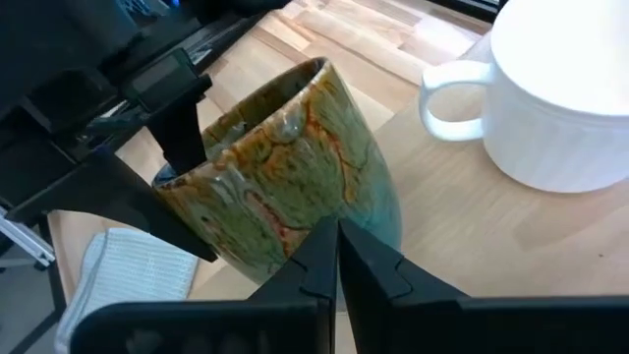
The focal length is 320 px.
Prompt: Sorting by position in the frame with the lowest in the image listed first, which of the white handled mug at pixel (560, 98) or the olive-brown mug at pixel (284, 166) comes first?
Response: the olive-brown mug

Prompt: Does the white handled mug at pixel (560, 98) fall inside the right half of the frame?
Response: yes

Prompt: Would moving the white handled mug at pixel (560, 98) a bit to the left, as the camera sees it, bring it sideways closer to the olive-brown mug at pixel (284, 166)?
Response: yes

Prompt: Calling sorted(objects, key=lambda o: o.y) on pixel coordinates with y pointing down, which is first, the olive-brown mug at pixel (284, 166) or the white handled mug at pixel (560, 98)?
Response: the white handled mug

